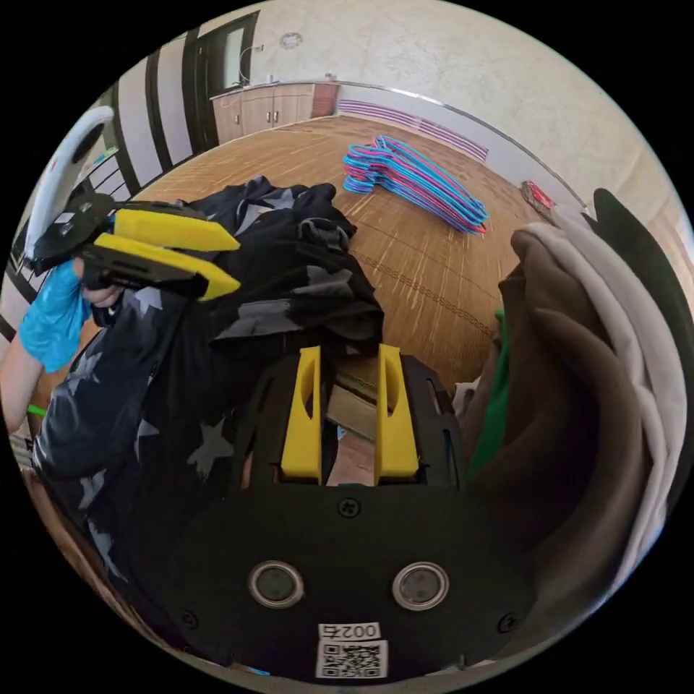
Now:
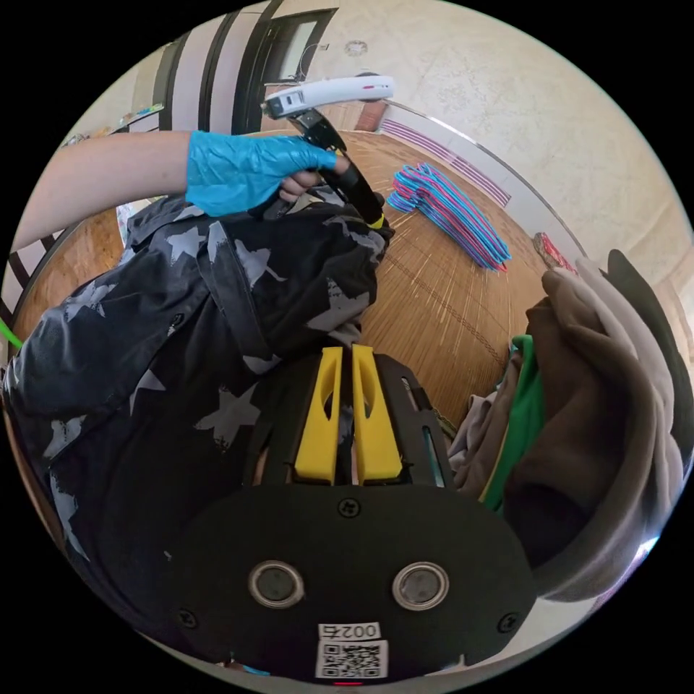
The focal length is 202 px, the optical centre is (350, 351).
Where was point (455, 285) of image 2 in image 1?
[429, 261]
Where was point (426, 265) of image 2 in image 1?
[392, 247]
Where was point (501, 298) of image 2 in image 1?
[487, 263]
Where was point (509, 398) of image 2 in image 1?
[486, 390]
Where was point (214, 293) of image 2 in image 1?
[178, 335]
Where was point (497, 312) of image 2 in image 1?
[483, 280]
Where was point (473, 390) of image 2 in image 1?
[458, 376]
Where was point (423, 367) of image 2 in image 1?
hidden
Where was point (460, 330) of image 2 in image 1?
[438, 311]
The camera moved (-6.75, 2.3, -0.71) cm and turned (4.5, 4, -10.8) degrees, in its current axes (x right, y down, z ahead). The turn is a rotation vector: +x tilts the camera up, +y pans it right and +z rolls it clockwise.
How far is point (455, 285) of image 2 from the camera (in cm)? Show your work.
In image 1: (429, 261)
Lens distortion: too large to triangulate
Depth ≈ 37.6 cm
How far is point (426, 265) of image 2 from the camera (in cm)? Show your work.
In image 1: (392, 247)
Lens distortion: too large to triangulate
Depth ≈ 36.6 cm
